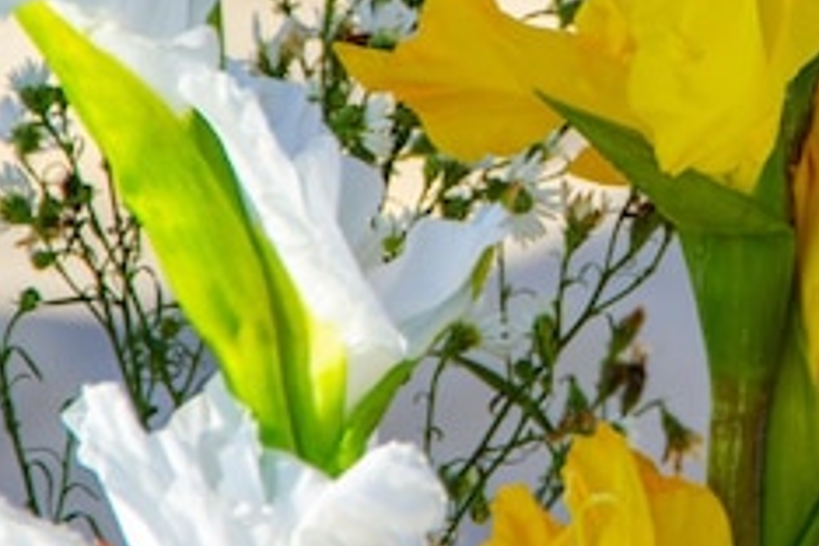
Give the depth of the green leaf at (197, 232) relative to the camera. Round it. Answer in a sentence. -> The green leaf at (197, 232) lies at roughly 32 in from the camera.
